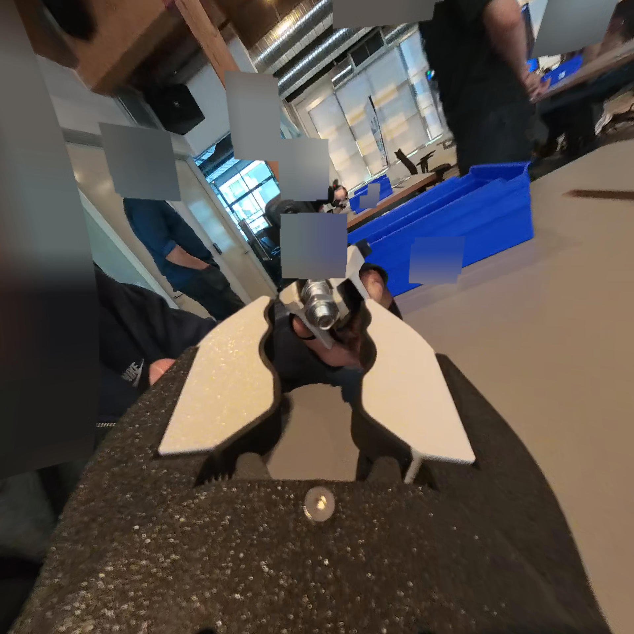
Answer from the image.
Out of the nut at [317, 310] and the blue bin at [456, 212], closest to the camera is the nut.
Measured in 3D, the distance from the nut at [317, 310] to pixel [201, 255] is 64.9 inches.
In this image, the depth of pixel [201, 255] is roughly 62.5 inches.
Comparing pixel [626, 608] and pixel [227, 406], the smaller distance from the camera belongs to pixel [227, 406].
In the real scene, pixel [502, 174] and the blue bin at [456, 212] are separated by 4.7 inches, point to point.
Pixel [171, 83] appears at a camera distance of 137.5 inches.
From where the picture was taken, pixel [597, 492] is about 5.5 inches away.
